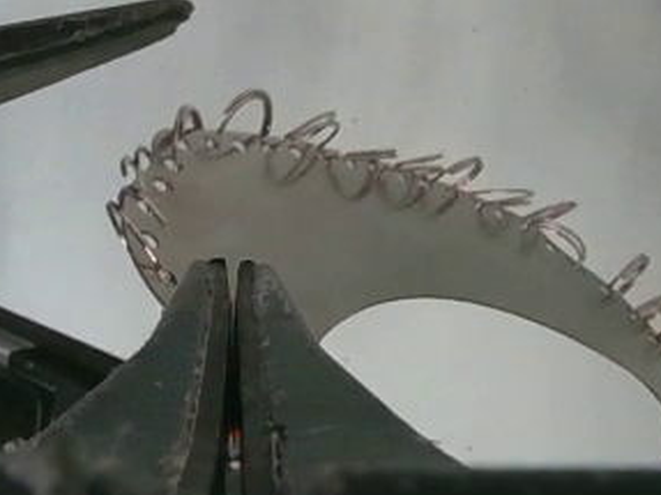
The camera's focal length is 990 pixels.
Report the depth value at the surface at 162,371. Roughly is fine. 10 centimeters, roughly.
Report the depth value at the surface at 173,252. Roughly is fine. 17 centimeters, roughly.
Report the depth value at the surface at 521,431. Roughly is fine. 40 centimeters, roughly.
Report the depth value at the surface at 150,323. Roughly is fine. 51 centimeters, roughly.
